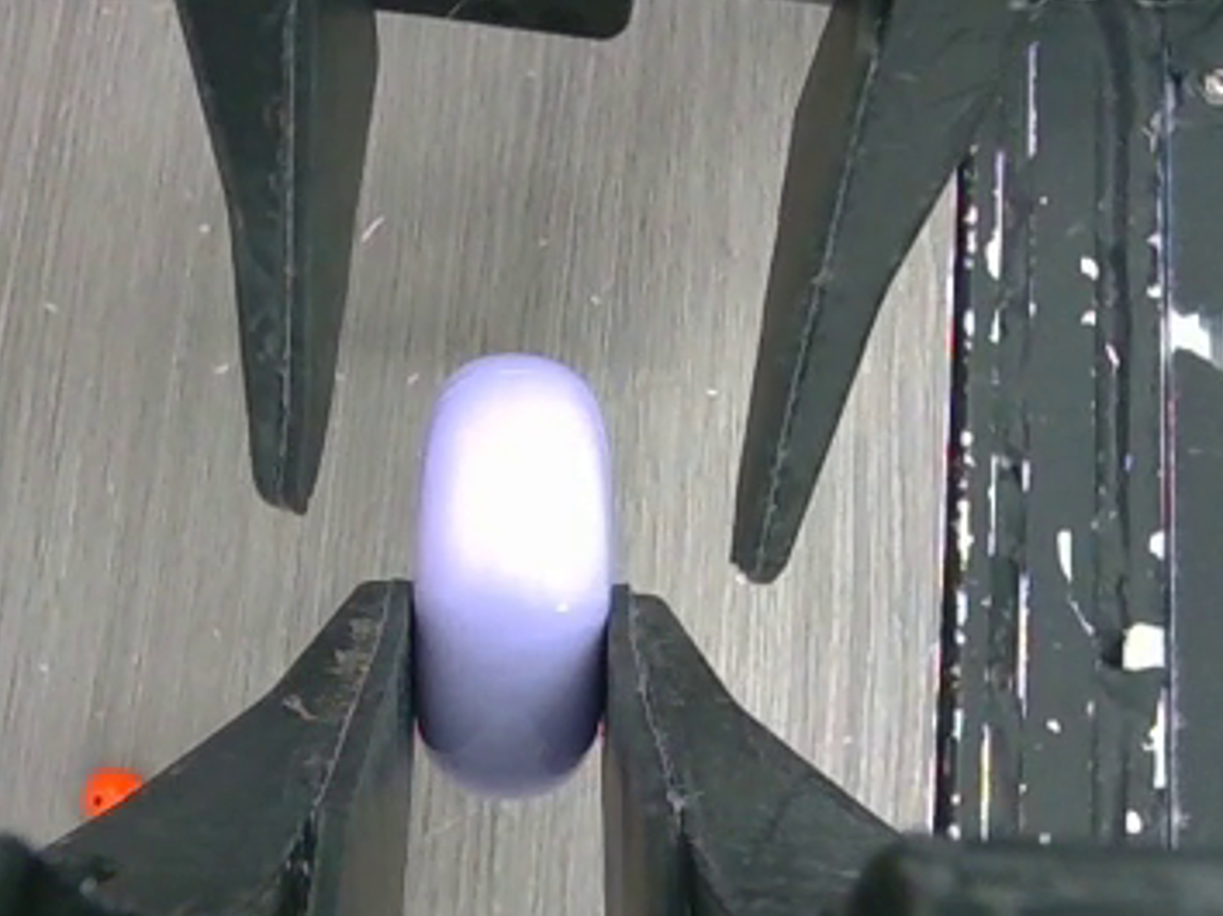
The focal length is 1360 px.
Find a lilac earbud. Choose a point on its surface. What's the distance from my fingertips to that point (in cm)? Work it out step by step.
Where the fingertips would meet: at (493, 616), depth ≈ 14.9 cm
Lilac earbud: at (519, 475), depth ≈ 13.3 cm
Ahead = object depth - fingertip depth = 13.3 - 14.9 = -1.6 cm
Right of the fingertips ≈ 0.3 cm
Down from the fingertips ≈ -1.6 cm
Total distance = √(ahead² + right² + down²) = √((-1.6)² + 0.3² + (-1.6)²) = 2.3 cm
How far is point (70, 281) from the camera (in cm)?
40.4
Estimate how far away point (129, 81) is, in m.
0.42
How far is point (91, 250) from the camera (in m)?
0.41
